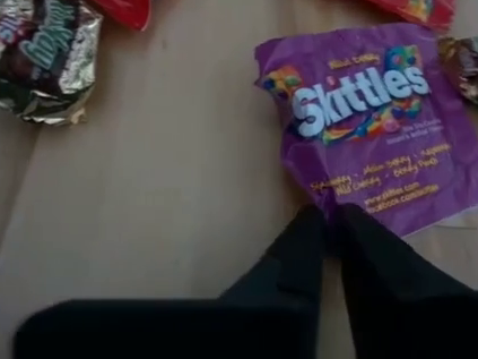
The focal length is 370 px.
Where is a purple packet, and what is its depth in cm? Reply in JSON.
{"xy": [377, 121], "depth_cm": 11.9}
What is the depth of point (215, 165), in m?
0.111
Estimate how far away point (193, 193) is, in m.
0.107
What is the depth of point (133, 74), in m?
0.118
